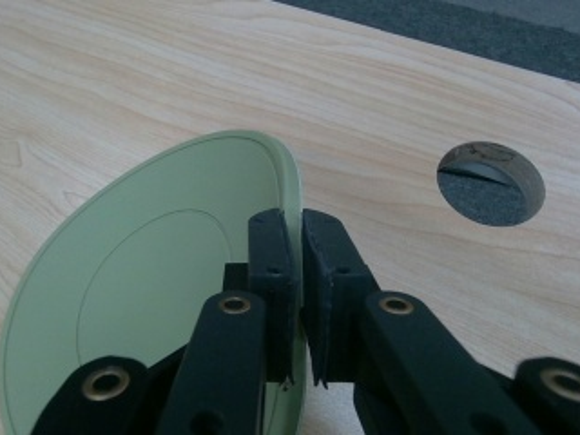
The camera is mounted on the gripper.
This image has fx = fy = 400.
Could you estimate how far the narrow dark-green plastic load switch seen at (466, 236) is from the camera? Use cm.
not in the image
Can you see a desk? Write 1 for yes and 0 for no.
1
